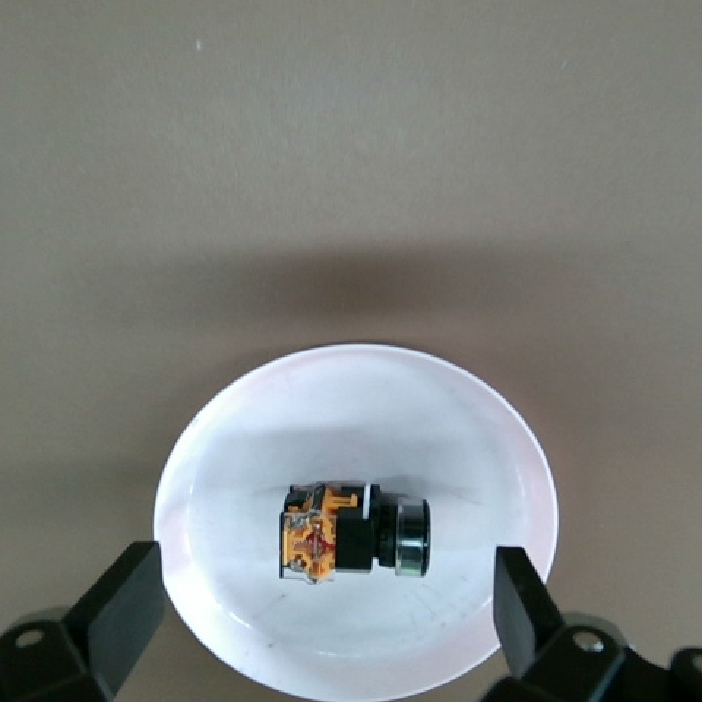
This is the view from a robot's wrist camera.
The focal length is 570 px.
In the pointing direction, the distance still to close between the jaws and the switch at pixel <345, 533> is 79 millimetres.
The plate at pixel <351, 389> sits 255 millimetres from the camera.
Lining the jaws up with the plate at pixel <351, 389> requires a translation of 3 millimetres to the right and 33 millimetres up.
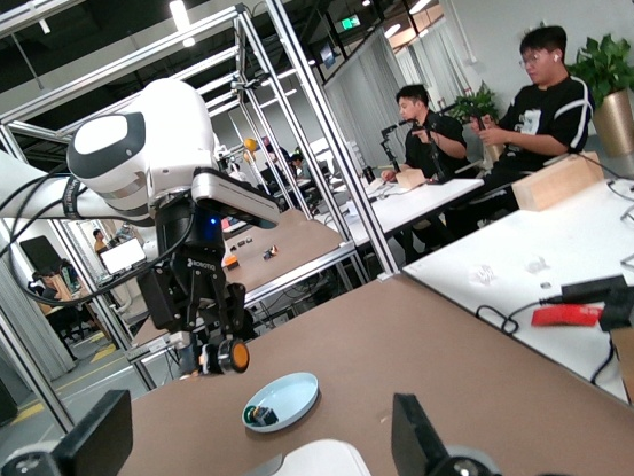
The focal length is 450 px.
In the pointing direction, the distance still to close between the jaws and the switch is 324 millimetres.
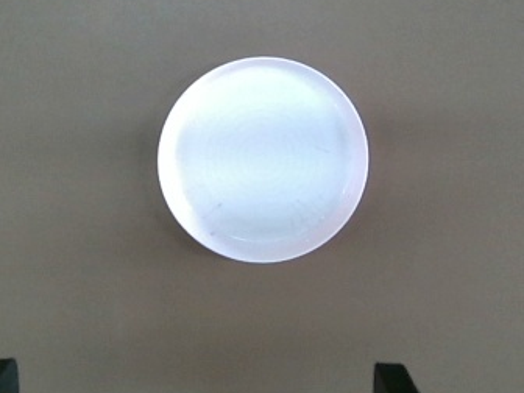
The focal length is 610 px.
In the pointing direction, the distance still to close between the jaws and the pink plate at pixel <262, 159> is 386 millimetres.
